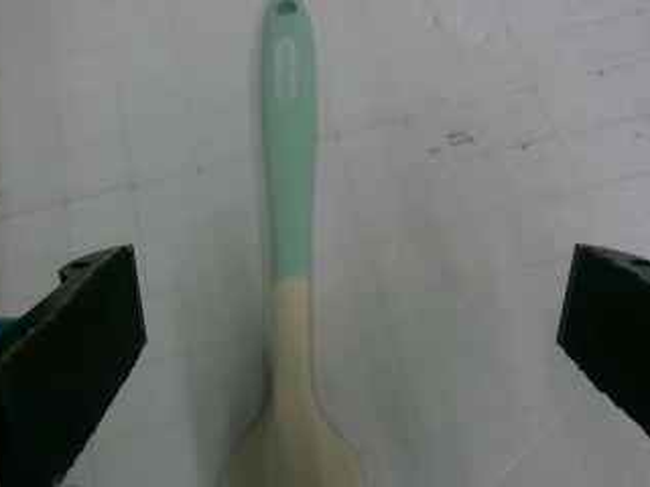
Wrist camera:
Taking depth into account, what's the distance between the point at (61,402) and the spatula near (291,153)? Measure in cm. approximately 10.5 cm
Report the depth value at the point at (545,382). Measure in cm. approximately 12.9 cm
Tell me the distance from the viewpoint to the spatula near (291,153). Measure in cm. approximately 14.9 cm
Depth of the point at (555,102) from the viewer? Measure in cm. approximately 15.4 cm
